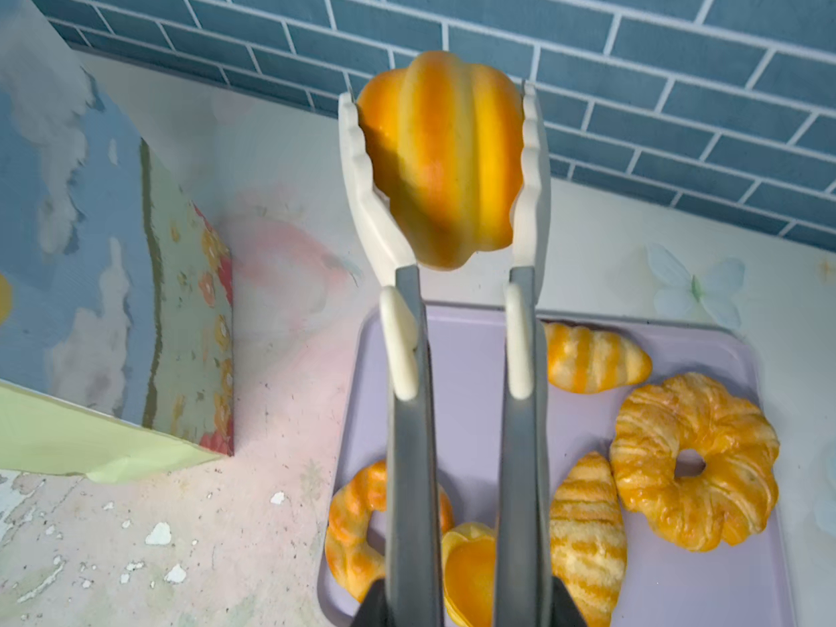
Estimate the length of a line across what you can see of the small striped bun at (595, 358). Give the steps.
Physical span ≈ 5.5 cm
Edge pixels: (592, 393), (599, 329)
Span in pixels = √((599 − 592)² + (393 − 329)²) = 64 px
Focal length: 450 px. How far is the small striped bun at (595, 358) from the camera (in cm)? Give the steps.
Depth = focal length × physical span / span in pixels = 450 × 5.5 / 64 = 38.7 cm
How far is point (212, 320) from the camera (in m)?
0.406
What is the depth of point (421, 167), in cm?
13.4
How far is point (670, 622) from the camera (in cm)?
36.6
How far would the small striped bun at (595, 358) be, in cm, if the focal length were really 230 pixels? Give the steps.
Depth = focal length × physical span / span in pixels = 230 × 5.5 / 64 = 19.8 cm
